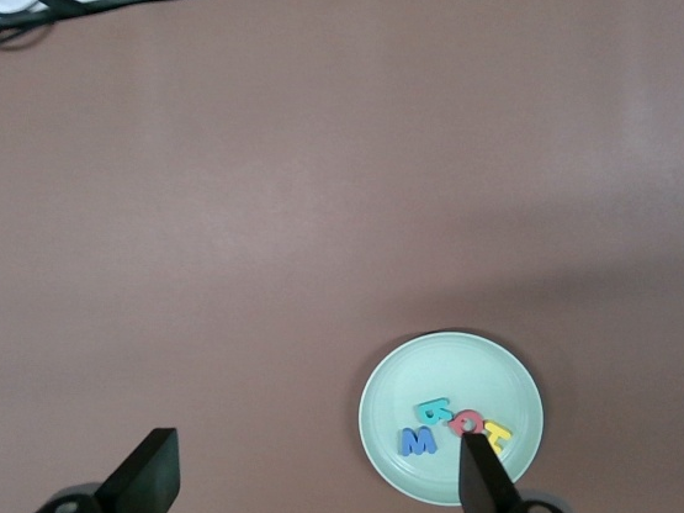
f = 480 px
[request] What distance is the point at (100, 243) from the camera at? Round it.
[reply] ~56 centimeters
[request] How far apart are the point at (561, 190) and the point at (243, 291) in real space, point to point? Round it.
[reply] ~37 centimeters
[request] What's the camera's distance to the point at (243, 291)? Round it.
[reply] ~55 centimeters
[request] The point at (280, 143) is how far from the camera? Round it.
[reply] ~54 centimeters
